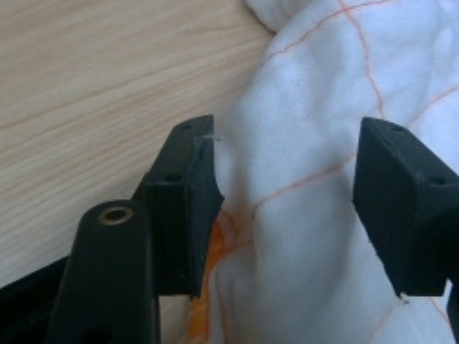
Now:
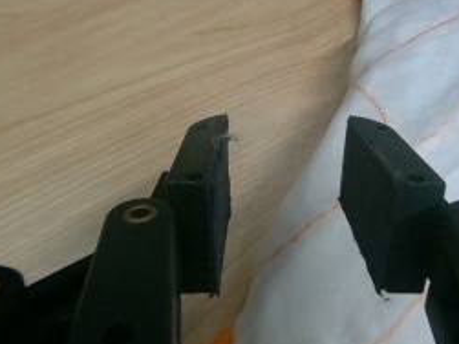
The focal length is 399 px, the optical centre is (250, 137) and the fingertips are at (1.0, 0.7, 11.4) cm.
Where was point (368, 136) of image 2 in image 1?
[384, 137]
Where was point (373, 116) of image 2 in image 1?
[380, 117]
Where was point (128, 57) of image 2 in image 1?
[108, 59]
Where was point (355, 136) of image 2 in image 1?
[371, 137]
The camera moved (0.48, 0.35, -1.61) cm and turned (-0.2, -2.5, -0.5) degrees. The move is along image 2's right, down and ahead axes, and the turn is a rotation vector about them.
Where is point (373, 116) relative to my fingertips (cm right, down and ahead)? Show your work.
Match in image 1: (380, 117)
Lens distortion: small
Without the rotation = (380, 117) rotated by (0.2, 2.5, 0.5) degrees = (400, 117)
Disparity in x = 400 - 373 = 27 px
Pixels from centre = 400 - 250 = 150 px
Depth = (focal length * move right - pixels from centre * move ahead) / disparity = (399 * 0.48 - 150 * (-1.61)) / 27 = (191.52 - (-241.5)) / 27 = 433.02 / 27 = 16.0 cm
Right of the camera = (x - centre x) * depth / focal length = (373 - 250) * 16.0 / 399 = 4.9 cm
Down from the camera = (y - centre y) * depth / focal length = (116 - 137) * 16.0 / 399 = -0.8 cm
From the fingertips = (right, down, depth) - fingertips = (4.9, -0.8, 16.0) - (1.0, 0.7, 11.4) = (3.9, -1.5, 4.6) cm
If I closed now, would that point be between the fingertips? no
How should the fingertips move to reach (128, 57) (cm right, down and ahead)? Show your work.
Match in image 1: (108, 59)
Lens distortion: small
Without the rotation = (108, 59) rotated by (0.2, 2.5, 0.5) degrees = (128, 58)
Disparity in y = 58 - 57 = 1 px, too small to triangulate
Depth ~ 18.4 cm
Right of the camera = (x - centre x) * depth / focal length = (128 - 250) * 18.4 / 399 = -5.6 cm
Down from the camera = (y - centre y) * depth / focal length = (57 - 137) * 18.4 / 399 = -3.7 cm
From the fingertips = (right, down, depth) - fingertips = (-5.6, -3.7, 18.4) - (1.0, 0.7, 11.4) = (-6.6, -4.4, 7.0) cm
If I closed now, would that point be between the fingertips? no
